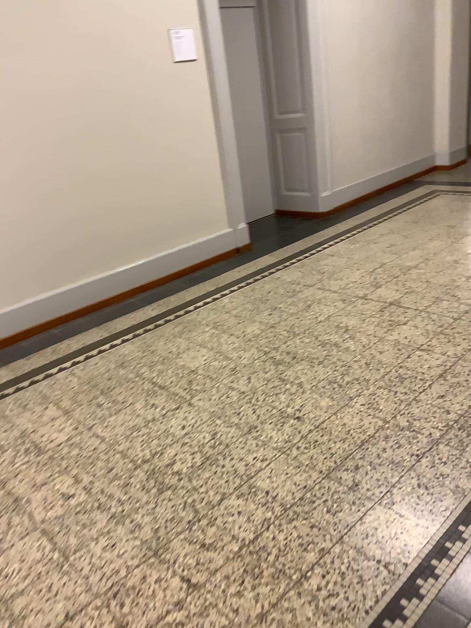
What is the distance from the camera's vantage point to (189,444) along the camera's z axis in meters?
2.12

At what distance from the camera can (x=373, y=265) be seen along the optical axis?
3.77 metres

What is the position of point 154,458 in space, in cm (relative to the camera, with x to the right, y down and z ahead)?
(-31, 60, 205)

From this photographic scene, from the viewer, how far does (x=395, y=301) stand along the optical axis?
3137 mm

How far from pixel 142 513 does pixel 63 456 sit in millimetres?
532

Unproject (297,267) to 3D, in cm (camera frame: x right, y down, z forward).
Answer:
(47, -30, 394)

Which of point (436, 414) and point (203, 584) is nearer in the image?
point (203, 584)

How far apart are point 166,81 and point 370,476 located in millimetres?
3110

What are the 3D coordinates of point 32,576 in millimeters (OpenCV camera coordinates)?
(-623, 828, 1605)

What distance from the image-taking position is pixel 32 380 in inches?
111

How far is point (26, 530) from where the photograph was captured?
1.79 m

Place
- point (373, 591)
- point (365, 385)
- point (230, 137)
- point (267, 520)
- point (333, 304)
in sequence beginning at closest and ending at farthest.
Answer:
point (373, 591), point (267, 520), point (365, 385), point (333, 304), point (230, 137)

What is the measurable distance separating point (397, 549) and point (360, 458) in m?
0.42

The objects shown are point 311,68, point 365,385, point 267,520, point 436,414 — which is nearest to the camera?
point 267,520

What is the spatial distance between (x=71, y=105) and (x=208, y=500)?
104 inches

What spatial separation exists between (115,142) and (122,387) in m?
1.84

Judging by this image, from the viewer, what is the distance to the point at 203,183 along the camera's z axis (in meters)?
4.22

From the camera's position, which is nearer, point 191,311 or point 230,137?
point 191,311

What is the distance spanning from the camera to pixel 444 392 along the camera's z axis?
2.23 metres

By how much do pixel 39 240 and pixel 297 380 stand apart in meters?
1.95

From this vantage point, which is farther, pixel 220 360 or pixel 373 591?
pixel 220 360

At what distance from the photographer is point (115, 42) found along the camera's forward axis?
3443 millimetres

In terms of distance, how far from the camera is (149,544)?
166 cm
